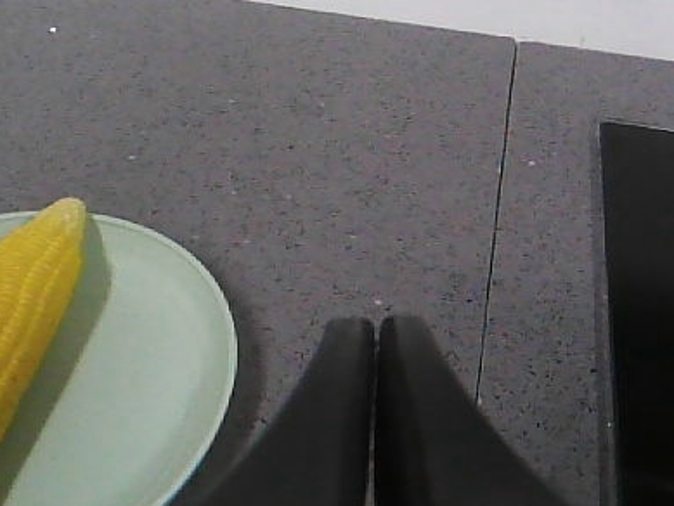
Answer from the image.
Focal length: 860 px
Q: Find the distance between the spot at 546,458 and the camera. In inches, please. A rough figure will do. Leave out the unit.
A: 14
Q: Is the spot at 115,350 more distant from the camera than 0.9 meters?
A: no
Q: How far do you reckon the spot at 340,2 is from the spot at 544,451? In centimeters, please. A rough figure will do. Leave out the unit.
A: 42
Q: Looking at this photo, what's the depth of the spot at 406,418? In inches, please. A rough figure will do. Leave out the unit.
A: 4
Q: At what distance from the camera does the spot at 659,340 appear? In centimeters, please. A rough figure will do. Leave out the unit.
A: 42
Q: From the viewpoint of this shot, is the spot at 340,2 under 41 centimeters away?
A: no
